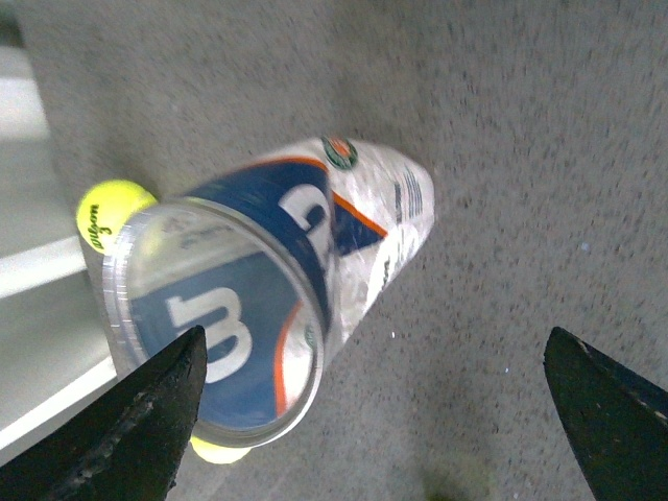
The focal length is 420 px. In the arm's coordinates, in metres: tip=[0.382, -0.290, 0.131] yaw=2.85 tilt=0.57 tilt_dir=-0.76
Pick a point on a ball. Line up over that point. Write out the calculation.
Ball: pixel (112, 200)
Where the gripper would land: (500, 218)
Gap right in the image ≈ -0.303 m
Gap up in the image ≈ -0.007 m (measured parallel to the ground, though from here the point appears above the landing spot)
Image right, in the arm's axes = (cos(yaw), sin(yaw)) = (cos(2.85), sin(2.85)) = (-0.958, 0.287)
Image up, in the arm's axes = (-sin(yaw), cos(yaw)) = (-0.287, -0.958)
Move = gap right · image right + gap up · image up = -0.303 · (-0.958, 0.287) + (-0.007) · (-0.287, -0.958) = (0.292, -0.080) m
Goal = tip + move = (0.382, -0.290) + (0.292, -0.080) = (0.674, -0.370) m
Length of the move = √(0.292² + (-0.080)²) = 0.303 m
Lined up already (within 0.02 m)? 0.303 ≥ 0.02, so no
